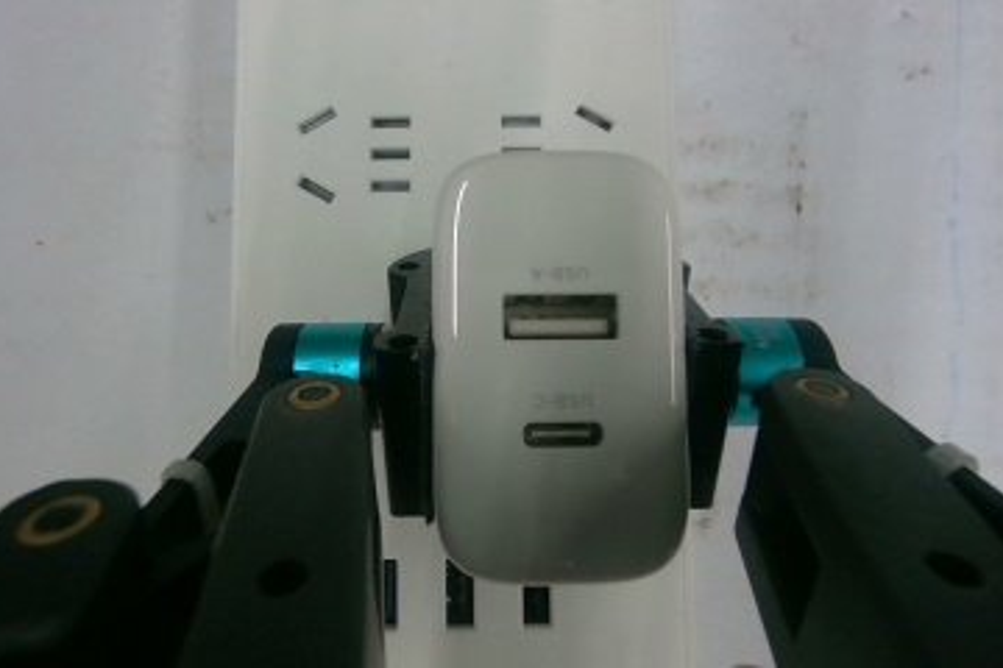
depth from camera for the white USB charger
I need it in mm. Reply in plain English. Roughly 79 mm.
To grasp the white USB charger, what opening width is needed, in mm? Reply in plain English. Roughly 33 mm.
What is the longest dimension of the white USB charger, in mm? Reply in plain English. close to 58 mm
